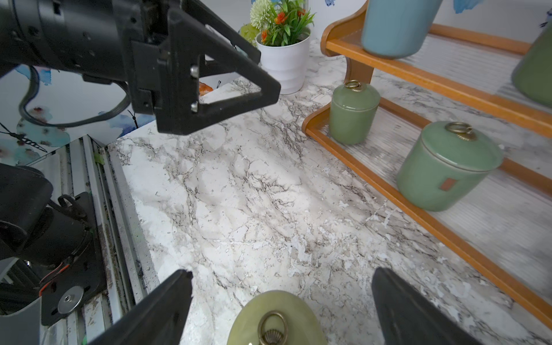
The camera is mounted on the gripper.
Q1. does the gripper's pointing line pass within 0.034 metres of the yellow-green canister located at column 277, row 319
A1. nope

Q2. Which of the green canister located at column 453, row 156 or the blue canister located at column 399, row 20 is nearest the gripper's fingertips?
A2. the green canister

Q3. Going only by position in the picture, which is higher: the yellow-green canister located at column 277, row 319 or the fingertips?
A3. the fingertips

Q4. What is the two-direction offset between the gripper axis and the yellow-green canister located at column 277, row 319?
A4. 0.001 metres left / 0.077 metres down

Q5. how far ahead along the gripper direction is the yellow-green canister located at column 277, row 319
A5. 0.025 metres

